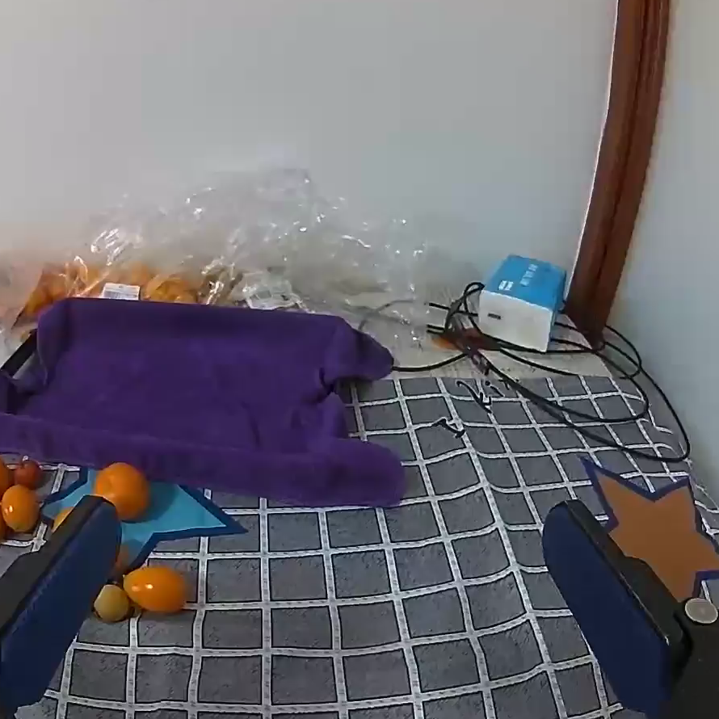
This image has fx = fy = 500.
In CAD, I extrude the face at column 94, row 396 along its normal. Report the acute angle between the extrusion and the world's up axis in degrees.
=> Around 1 deg
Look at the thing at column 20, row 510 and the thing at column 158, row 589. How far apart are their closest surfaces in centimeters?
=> Around 9.9 centimeters
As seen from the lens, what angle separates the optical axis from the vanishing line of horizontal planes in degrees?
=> Around 35 deg
